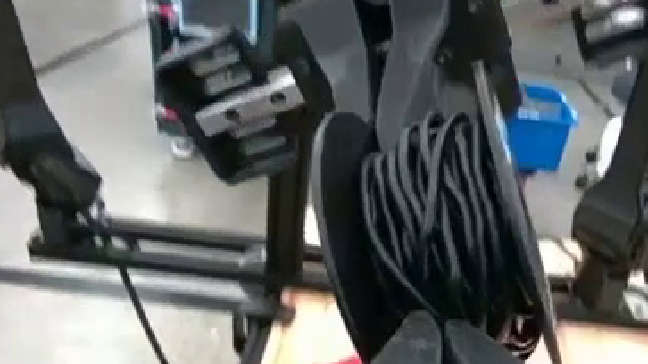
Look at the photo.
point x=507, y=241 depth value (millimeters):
116
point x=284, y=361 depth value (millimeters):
542
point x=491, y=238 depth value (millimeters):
116
